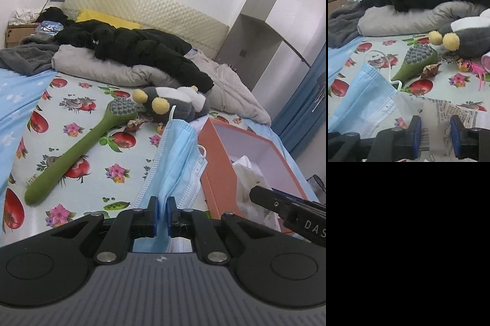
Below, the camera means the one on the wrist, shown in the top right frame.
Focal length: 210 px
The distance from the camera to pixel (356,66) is 714mm.
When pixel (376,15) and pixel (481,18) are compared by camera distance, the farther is pixel (376,15).
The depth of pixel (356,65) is 718mm.
